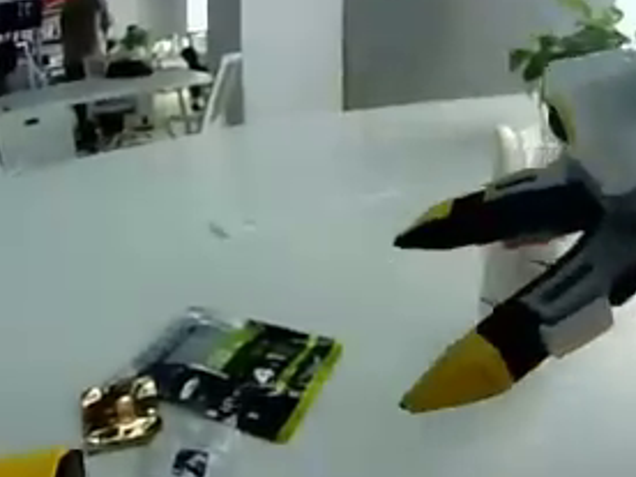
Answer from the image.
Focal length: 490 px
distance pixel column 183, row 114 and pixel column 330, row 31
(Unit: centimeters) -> 124.8
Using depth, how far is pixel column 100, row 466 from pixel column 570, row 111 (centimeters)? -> 35.2
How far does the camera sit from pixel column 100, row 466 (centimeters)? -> 28.9
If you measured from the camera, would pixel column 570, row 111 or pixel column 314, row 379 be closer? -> pixel column 570, row 111
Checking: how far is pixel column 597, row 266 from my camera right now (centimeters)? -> 19.0
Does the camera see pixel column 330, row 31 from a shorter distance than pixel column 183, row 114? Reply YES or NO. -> YES.
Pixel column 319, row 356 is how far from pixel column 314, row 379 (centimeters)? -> 2.8
